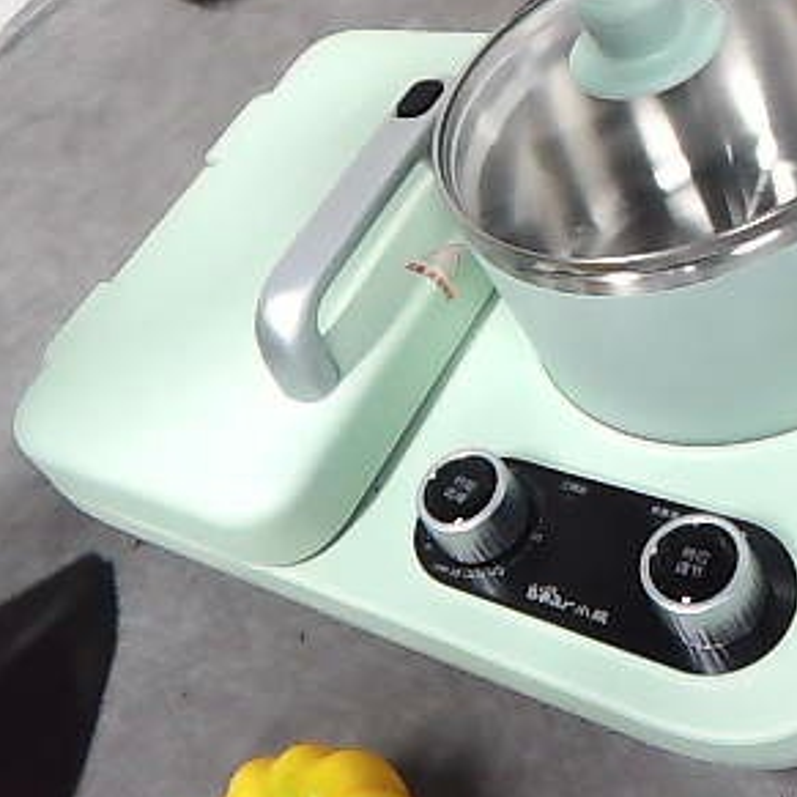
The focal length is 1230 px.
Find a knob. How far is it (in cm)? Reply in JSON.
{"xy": [705, 584], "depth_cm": 34.9}
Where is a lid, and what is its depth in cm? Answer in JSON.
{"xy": [718, 80], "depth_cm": 36.6}
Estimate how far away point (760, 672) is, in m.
0.345
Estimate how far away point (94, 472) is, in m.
0.470
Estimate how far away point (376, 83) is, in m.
0.558
